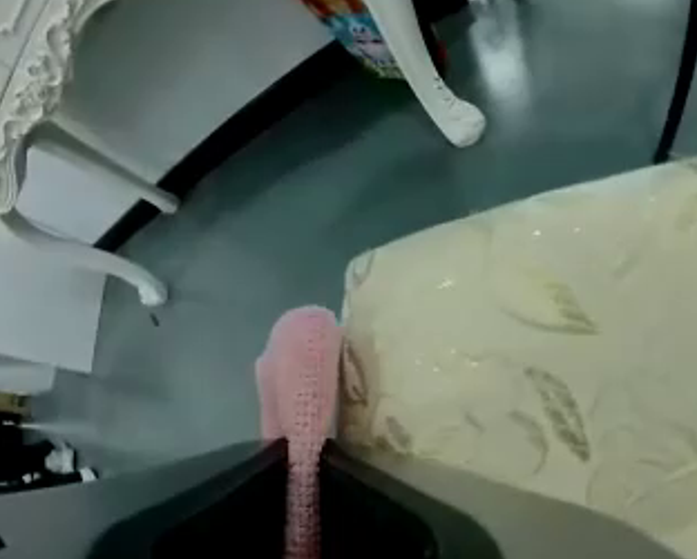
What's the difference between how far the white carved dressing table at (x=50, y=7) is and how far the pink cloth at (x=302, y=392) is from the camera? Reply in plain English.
Measured from the camera, the white carved dressing table at (x=50, y=7) sits behind the pink cloth at (x=302, y=392) by 15.3cm.
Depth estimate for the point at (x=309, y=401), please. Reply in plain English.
The camera sees the point at (x=309, y=401) at a depth of 10.2cm.
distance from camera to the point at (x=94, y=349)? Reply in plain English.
The camera is separated from the point at (x=94, y=349) by 118.3cm.
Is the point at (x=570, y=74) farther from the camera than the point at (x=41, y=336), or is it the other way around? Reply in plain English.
For the point at (x=570, y=74) versus the point at (x=41, y=336), the deeper object is the point at (x=41, y=336).
